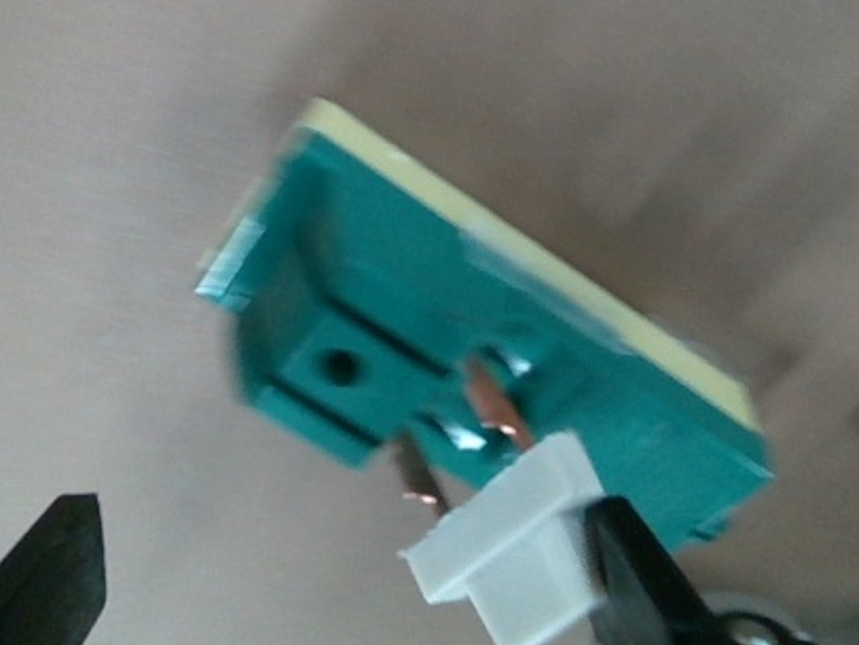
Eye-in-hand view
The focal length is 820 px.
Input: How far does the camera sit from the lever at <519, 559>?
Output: It's roughly 142mm from the lens.
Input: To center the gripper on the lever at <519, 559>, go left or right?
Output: Easy: right.
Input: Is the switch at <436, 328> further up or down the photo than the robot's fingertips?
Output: The switch at <436, 328> is further up in the photo.
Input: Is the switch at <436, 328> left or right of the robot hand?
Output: Right, no doubt.
